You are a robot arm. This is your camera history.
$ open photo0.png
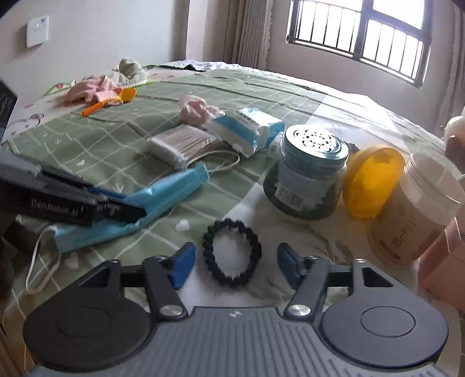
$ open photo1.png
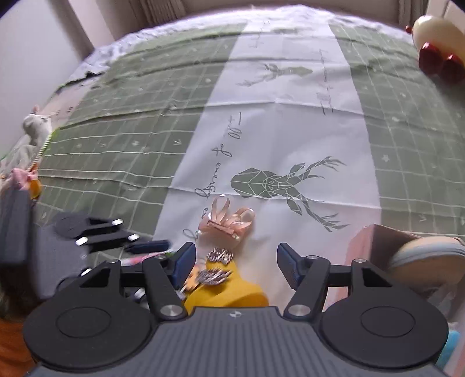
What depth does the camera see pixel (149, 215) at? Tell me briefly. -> About 29.5 cm.
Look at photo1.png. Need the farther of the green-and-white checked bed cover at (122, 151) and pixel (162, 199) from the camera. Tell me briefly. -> The green-and-white checked bed cover at (122, 151) is more distant.
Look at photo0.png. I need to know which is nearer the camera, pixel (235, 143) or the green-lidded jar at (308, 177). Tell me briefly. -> It looks like the green-lidded jar at (308, 177) is nearer.
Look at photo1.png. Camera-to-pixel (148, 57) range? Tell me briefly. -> I'd estimate 59.1 cm.
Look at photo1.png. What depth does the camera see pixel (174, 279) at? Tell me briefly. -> It's roughly 8.7 cm from the lens.
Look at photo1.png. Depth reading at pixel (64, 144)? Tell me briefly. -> Close to 44.8 cm.
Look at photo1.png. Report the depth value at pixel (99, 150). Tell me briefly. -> 39.2 cm, roughly.
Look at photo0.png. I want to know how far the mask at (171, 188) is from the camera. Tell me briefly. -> The depth is 19.9 cm.
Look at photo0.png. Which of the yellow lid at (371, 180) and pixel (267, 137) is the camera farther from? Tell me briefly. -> Pixel (267, 137) sits farther back.
